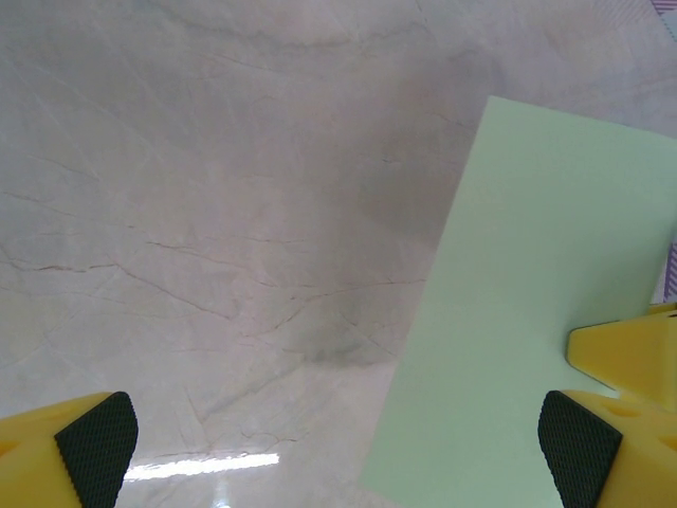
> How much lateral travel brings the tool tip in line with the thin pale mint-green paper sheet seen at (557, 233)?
Right: 97 mm.
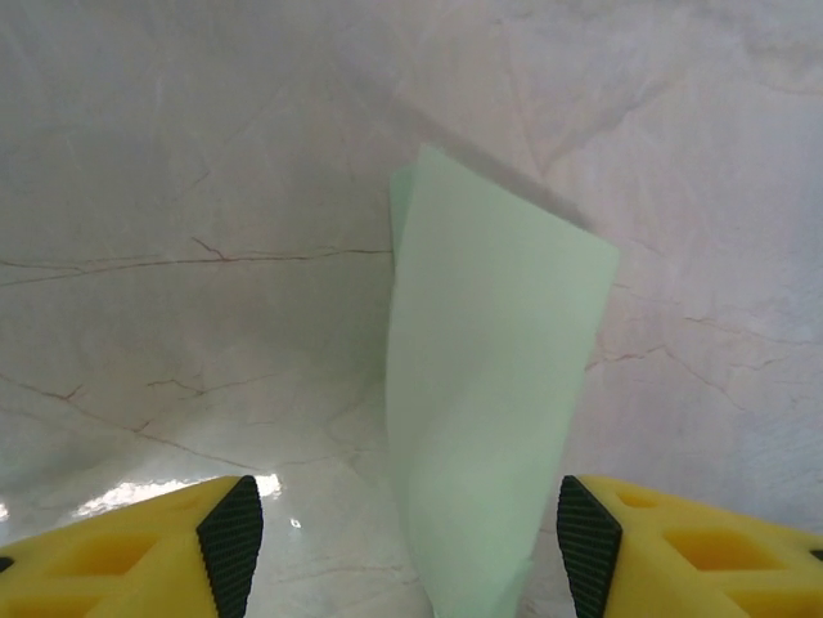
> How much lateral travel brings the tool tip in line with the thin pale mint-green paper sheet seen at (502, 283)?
Right: 27 mm.
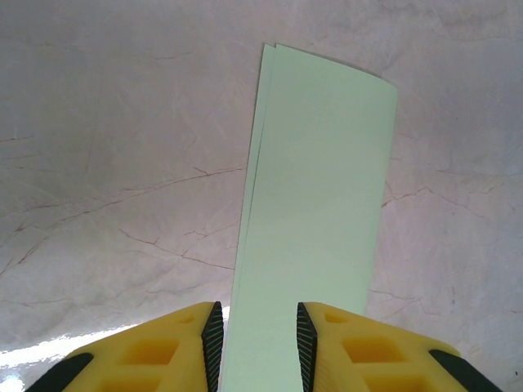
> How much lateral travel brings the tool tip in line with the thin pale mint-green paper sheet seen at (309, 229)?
Right: 30 mm.
